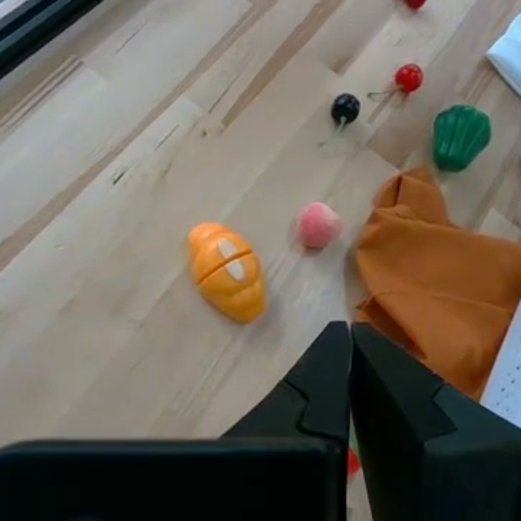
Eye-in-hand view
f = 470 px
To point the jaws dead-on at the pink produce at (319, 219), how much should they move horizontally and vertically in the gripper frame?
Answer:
Shift 0.7 cm left and 3.0 cm down.
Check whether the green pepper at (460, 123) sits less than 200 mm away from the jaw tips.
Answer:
No
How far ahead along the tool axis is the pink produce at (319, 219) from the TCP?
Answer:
23.3 cm from the fingertips.
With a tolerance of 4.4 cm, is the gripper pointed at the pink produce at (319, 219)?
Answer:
Yes
